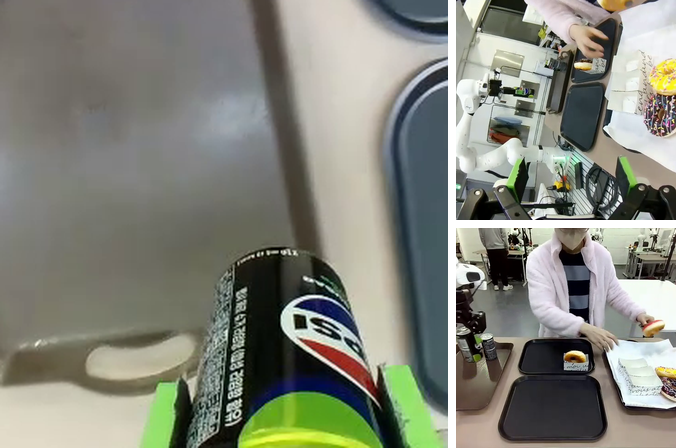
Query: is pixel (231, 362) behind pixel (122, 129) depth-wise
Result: No.
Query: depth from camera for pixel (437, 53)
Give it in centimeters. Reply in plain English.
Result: The z-distance from the camera to pixel (437, 53) is 35.1cm.
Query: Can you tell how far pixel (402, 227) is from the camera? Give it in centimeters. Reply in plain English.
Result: The distance from the camera to pixel (402, 227) comes out to 37.8cm.
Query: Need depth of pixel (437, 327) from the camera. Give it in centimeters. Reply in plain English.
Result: The distance from the camera to pixel (437, 327) is 39.3cm.
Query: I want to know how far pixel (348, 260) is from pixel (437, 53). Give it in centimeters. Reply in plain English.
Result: In the real scene, pixel (348, 260) and pixel (437, 53) are separated by 15.3cm, point to point.
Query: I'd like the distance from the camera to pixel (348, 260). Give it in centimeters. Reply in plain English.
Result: The estimated depth of pixel (348, 260) from the camera is 39.1cm.
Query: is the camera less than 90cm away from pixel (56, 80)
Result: Yes.
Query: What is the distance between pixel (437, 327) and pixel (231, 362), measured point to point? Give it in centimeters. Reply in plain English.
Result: Pixel (437, 327) and pixel (231, 362) are 29.9cm apart.
